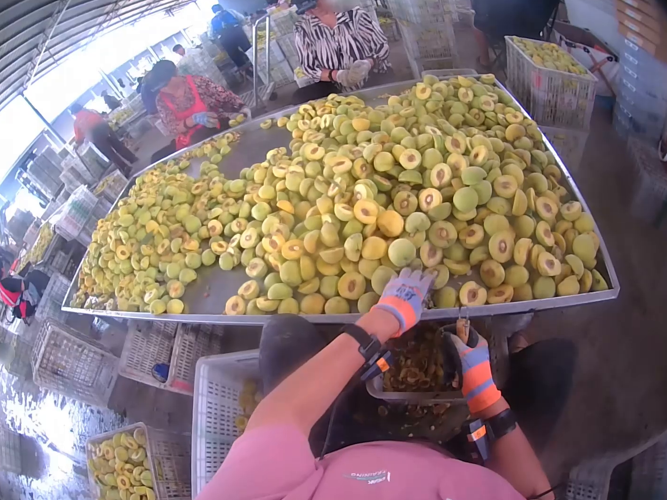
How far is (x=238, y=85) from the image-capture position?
13.219ft

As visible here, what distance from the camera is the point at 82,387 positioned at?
120.2cm

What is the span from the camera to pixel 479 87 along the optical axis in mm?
861

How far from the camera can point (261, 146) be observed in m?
1.36

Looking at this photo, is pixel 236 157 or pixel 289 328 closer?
pixel 289 328

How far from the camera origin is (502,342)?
24.85 inches

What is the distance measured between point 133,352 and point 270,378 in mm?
1001

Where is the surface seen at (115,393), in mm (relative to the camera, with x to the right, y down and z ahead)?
(-1304, 853, 1220)

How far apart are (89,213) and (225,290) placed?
2.90 metres

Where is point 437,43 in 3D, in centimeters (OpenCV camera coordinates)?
(81.0, -155.4, 166.9)

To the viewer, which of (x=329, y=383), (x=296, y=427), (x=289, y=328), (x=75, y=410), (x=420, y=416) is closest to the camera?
(x=296, y=427)

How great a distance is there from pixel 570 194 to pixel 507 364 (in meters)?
0.53

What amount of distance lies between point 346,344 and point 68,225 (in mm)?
3378

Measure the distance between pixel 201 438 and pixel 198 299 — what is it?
1.497ft

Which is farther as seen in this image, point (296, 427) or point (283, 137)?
point (283, 137)

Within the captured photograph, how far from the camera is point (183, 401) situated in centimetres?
110.8

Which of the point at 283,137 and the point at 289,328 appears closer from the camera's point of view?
the point at 289,328

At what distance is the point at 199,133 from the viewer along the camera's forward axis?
1.76 meters

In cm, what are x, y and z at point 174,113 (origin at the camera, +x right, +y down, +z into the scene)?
(-105.5, -96.9, 161.8)

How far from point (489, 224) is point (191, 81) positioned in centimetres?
197.3

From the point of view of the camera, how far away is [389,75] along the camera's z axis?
5.570 feet

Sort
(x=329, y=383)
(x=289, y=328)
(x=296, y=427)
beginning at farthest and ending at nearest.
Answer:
(x=289, y=328), (x=329, y=383), (x=296, y=427)

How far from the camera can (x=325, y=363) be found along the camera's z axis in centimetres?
40.4
